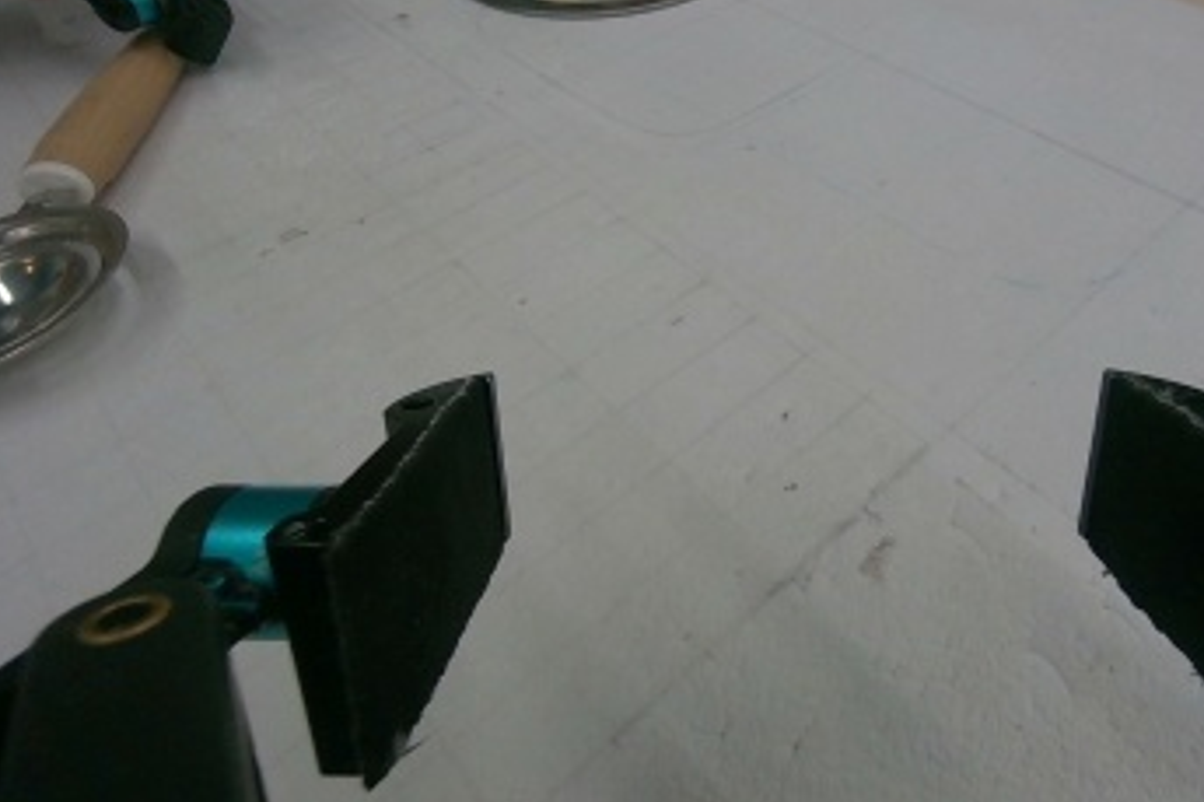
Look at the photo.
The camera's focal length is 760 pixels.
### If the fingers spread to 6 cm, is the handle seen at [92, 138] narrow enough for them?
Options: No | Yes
Yes

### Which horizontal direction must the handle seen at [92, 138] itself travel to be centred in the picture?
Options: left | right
right

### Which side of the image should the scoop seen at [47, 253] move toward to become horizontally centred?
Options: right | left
right

